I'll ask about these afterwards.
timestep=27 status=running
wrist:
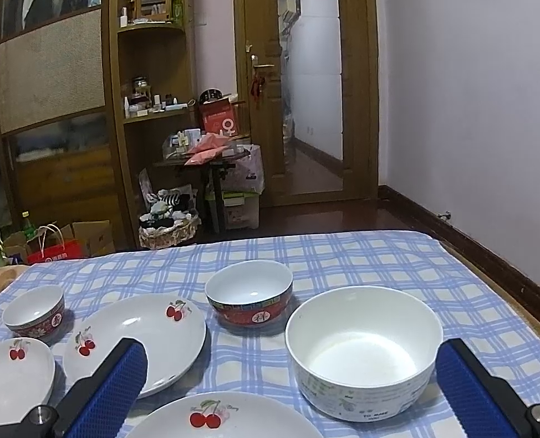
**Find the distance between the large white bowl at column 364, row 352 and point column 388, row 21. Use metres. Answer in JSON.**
{"estimate_m": 2.25}

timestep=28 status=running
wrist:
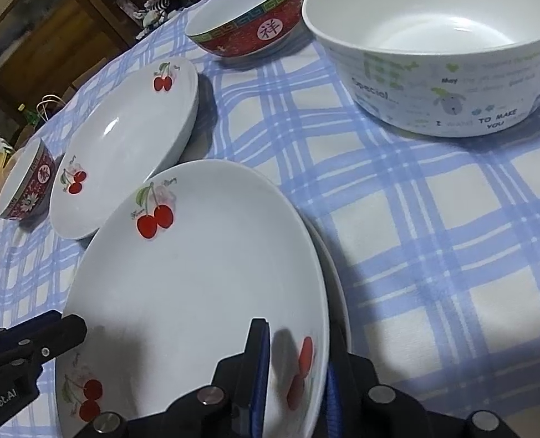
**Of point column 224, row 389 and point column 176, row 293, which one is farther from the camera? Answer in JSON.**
{"estimate": "point column 176, row 293"}

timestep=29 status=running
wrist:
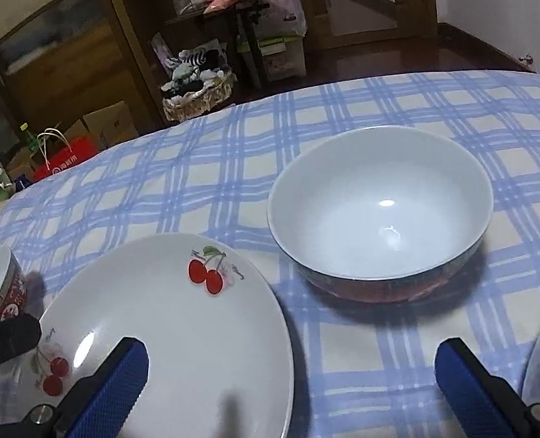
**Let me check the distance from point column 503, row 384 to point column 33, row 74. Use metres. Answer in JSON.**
{"estimate_m": 1.73}

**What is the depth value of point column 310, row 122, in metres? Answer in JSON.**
{"estimate_m": 0.31}

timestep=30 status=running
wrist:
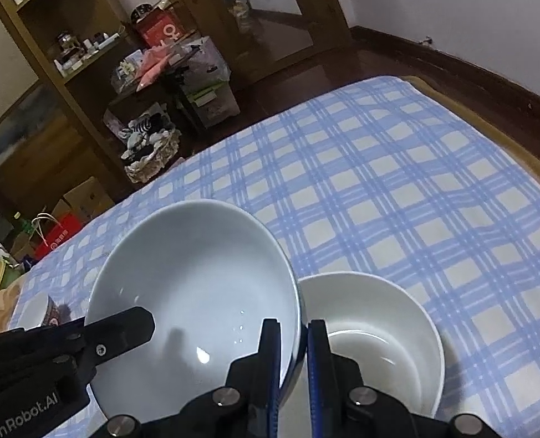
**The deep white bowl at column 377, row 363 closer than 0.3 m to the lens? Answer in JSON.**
{"estimate": true}

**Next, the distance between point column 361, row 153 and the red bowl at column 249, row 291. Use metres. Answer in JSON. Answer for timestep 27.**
{"estimate_m": 1.96}

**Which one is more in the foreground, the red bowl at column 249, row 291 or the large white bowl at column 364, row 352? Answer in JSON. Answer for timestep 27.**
{"estimate": "large white bowl"}

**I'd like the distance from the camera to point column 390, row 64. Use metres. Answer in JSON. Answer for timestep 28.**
{"estimate_m": 0.12}

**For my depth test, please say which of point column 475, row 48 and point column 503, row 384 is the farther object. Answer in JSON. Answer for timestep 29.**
{"estimate": "point column 475, row 48"}

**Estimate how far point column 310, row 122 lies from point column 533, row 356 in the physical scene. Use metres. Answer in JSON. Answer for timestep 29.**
{"estimate_m": 0.26}

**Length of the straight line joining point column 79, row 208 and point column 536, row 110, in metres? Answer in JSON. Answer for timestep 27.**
{"estimate_m": 2.05}

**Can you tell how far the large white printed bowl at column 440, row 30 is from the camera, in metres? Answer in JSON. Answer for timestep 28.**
{"estimate_m": 0.20}

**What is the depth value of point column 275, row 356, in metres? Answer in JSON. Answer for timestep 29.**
{"estimate_m": 0.14}

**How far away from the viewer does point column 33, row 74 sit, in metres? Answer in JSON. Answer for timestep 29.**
{"estimate_m": 1.17}

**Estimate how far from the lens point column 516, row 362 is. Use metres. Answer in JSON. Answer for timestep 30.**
{"estimate_m": 0.18}

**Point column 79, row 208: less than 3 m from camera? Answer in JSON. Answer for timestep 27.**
{"estimate": true}

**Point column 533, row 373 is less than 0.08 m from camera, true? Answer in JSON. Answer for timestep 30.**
{"estimate": false}

